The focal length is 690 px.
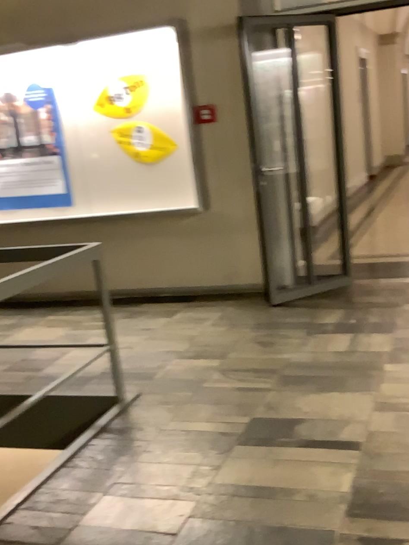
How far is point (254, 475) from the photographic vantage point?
2842 mm

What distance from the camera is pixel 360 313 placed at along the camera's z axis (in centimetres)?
488

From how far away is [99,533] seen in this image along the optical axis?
255 centimetres

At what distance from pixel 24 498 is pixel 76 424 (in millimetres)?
1092

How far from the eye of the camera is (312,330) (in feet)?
15.4

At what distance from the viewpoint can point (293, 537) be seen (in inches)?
93.7

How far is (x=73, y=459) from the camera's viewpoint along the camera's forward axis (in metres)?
3.16

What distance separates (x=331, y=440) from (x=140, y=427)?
3.21ft

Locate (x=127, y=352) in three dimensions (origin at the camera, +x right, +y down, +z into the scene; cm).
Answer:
(-52, 55, 469)

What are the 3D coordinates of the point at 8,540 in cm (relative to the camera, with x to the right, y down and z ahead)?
(-73, 100, 257)

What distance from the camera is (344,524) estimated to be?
7.90 ft

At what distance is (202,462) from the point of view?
3011mm

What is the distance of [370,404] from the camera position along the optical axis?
3389 mm

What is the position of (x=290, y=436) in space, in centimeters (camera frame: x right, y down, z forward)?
(39, 76, 316)
